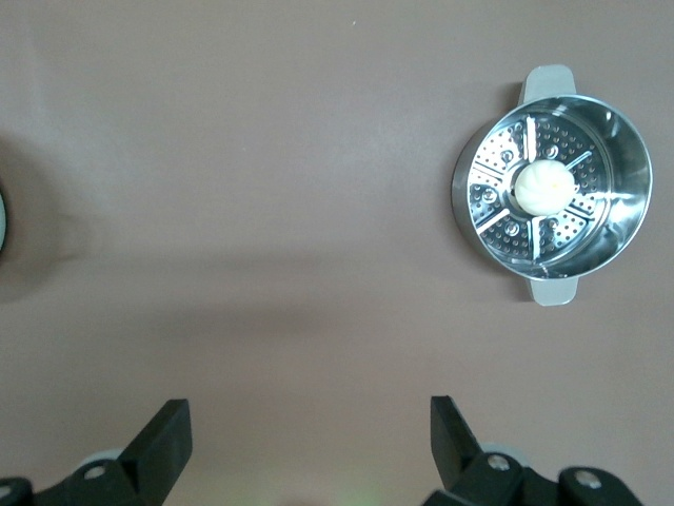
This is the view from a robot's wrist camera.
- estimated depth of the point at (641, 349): 62 centimetres
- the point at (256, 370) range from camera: 64 centimetres
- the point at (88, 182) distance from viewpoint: 60 centimetres
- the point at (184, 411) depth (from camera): 14 centimetres
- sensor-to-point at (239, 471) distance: 66 centimetres
